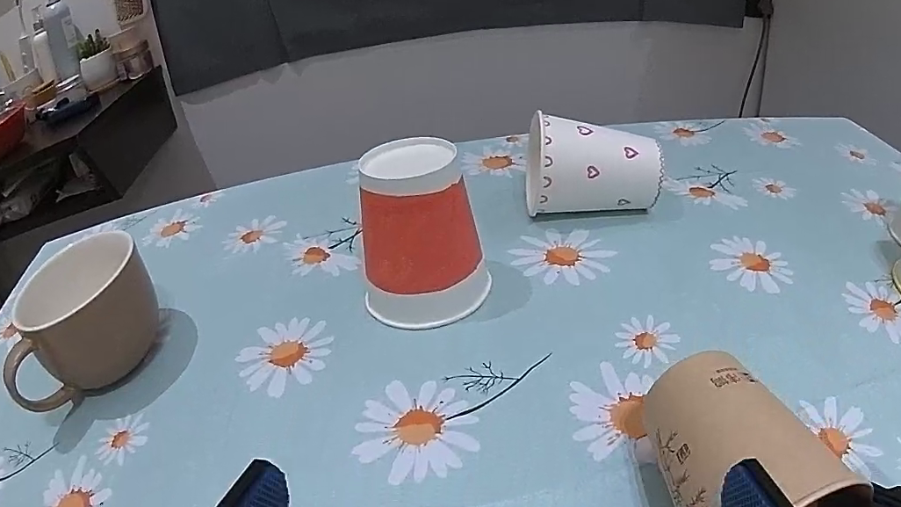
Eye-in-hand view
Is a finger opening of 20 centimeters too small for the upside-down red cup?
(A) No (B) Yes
A
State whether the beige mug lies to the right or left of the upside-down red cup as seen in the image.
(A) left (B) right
A
